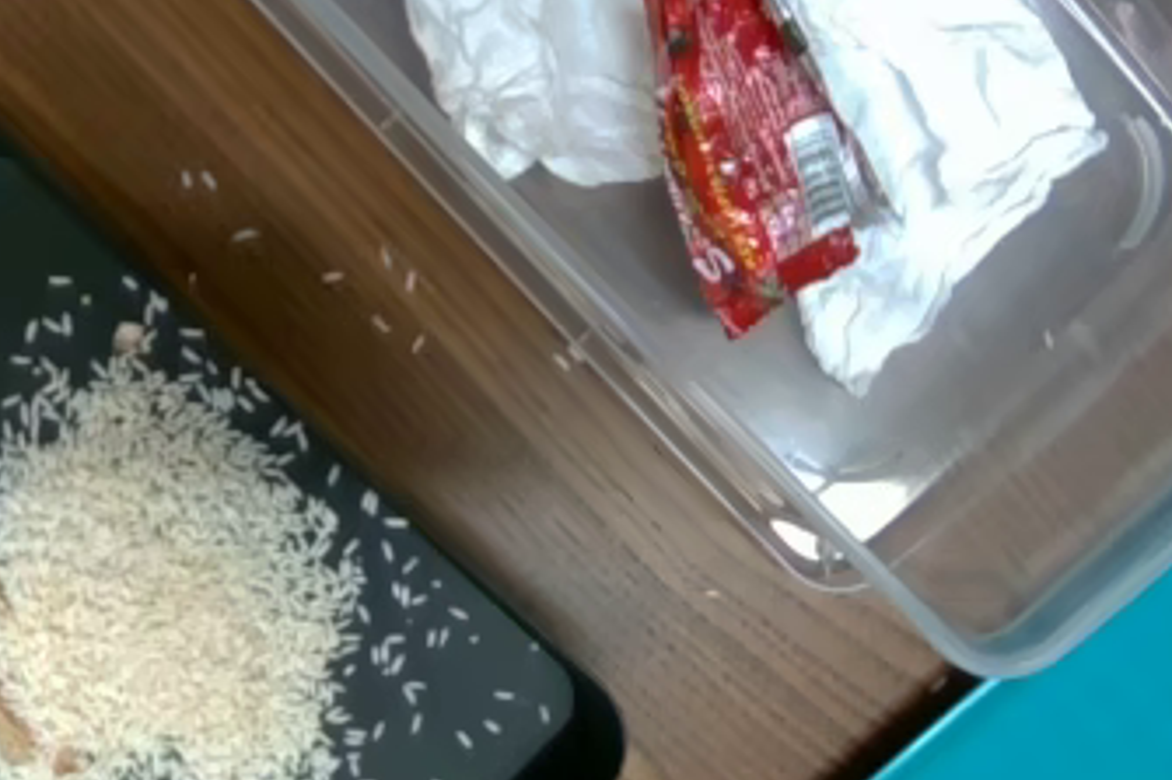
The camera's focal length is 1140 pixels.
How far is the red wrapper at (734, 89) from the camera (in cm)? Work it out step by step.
Physical span ≈ 4.1 cm
Edge pixels: (661, 111), (805, 68)
Apparent span = √((805 − 661)² + (111 − 68)²) = 150 px
Depth = focal length × physical span ÷ apparent span = 1140 × 4.1 ÷ 150 = 31.2 cm
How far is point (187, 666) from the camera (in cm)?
35.4
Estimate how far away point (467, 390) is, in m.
0.351
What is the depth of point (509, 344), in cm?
34.9
